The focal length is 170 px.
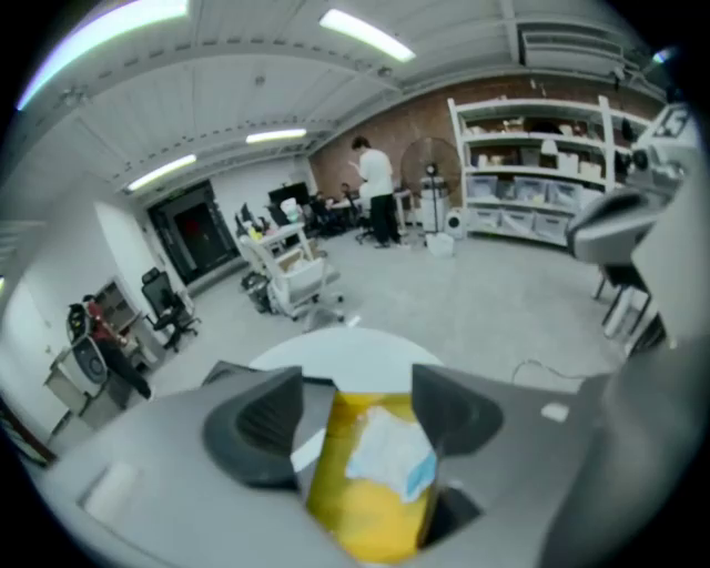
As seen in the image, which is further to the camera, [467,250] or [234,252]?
[234,252]

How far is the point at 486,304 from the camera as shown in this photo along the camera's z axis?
1.105m

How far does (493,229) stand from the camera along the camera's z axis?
1.808 metres

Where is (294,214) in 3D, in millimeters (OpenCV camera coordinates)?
(-1355, -1541, 3353)

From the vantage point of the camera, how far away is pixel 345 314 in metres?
1.437

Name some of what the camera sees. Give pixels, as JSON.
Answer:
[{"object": "yellow-lined box", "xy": [366, 523]}]

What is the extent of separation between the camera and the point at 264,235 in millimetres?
1868

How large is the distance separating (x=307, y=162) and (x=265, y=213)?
7.055 ft

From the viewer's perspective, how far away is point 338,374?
279mm

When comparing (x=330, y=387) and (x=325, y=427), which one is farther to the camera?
(x=330, y=387)

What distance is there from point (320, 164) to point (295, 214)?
7.135ft

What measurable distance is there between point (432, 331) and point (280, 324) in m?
1.338

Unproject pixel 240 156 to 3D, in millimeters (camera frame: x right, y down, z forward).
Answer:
(-2837, -3131, 2967)

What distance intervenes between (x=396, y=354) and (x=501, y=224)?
257.2 centimetres

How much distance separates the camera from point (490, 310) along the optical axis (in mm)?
1051

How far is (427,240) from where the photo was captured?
204.3 centimetres

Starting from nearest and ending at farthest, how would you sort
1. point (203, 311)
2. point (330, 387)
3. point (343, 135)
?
point (330, 387)
point (203, 311)
point (343, 135)

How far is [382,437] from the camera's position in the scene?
0.170 meters
